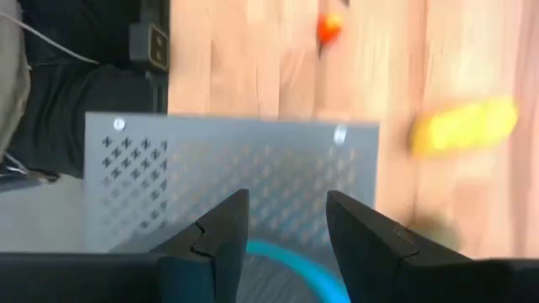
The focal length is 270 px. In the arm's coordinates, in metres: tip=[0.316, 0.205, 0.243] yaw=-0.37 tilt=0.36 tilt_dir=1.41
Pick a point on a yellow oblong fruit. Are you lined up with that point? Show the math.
Yellow oblong fruit: pixel (474, 125)
Where the gripper would land: (292, 176)
Error right in the image ≈ 0.204 m
Error up in the image ≈ 0.047 m
Image right, in the arm's axes = (cos(yaw), sin(yaw)) = (cos(-0.37), sin(-0.37)) = (0.932, -0.362)
Image up, in the arm's axes = (-sin(yaw), cos(yaw)) = (0.362, 0.932)
Move = error right × image right + error up × image up = 0.204 × (0.932, -0.362) + 0.047 × (0.362, 0.932) = (0.207, -0.030) m
New position = tip + move = (0.316, 0.205) + (0.207, -0.030) = (0.523, 0.175) m
Distance to move = √(0.207² + (-0.030)²) = 0.209 m
Lined up (within 0.02 m)? 0.209 ≥ 0.02, so no
